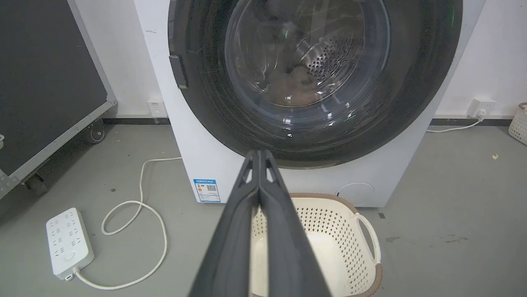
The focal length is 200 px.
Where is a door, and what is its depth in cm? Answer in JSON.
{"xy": [214, 116], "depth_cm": 43.9}
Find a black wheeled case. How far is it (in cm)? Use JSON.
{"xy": [41, 83], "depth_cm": 69.5}
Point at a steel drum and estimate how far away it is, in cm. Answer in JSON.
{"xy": [325, 61], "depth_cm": 42.2}
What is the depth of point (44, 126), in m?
0.718
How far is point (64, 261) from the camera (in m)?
0.532
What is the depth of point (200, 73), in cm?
39.3
